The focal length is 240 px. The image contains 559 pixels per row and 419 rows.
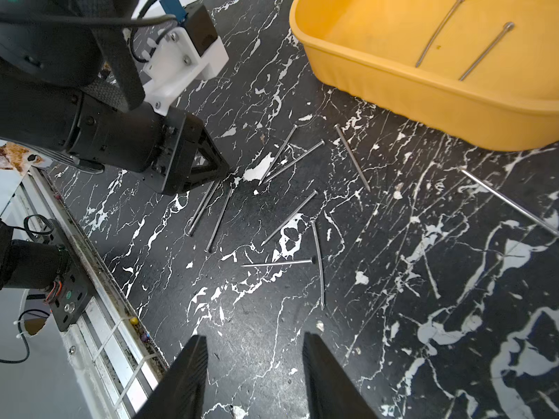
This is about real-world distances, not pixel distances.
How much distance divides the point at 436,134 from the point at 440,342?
15.6 centimetres

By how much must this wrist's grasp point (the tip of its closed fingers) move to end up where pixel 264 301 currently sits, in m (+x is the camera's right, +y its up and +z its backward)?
(-0.006, -0.031, -0.131)

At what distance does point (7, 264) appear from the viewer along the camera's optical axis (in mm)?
275

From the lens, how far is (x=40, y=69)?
0.12m

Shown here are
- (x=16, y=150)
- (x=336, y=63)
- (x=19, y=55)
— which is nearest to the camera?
(x=19, y=55)

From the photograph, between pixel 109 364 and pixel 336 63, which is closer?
pixel 336 63

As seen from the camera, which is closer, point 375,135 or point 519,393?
point 519,393

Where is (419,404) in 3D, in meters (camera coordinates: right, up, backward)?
(0.094, -0.124, -0.171)

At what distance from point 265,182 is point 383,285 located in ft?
0.48

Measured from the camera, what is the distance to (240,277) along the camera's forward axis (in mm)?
241

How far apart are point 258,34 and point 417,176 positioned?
0.29m

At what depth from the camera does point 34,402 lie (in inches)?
11.07

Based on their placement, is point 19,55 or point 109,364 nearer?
point 19,55

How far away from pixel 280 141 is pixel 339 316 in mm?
179

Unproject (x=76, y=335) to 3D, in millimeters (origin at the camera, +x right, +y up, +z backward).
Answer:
(-276, -159, -288)

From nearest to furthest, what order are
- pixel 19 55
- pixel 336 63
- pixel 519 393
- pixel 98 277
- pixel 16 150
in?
pixel 19 55
pixel 519 393
pixel 336 63
pixel 98 277
pixel 16 150

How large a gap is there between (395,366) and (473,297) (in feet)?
0.23

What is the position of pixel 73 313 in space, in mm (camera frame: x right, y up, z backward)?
(-286, -135, -295)

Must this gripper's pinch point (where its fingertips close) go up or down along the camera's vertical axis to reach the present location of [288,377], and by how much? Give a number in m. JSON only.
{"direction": "down", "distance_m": 0.081}

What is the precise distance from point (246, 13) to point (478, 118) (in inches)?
13.95

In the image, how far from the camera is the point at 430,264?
194mm

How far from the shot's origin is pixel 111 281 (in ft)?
1.00

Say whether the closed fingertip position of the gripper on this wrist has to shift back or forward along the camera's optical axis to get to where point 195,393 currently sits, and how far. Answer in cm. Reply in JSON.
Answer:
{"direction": "back", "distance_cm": 1.8}

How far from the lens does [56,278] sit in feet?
1.06

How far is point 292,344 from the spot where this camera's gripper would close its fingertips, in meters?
0.13

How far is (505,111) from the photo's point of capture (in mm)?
155

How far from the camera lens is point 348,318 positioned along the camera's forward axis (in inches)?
7.86
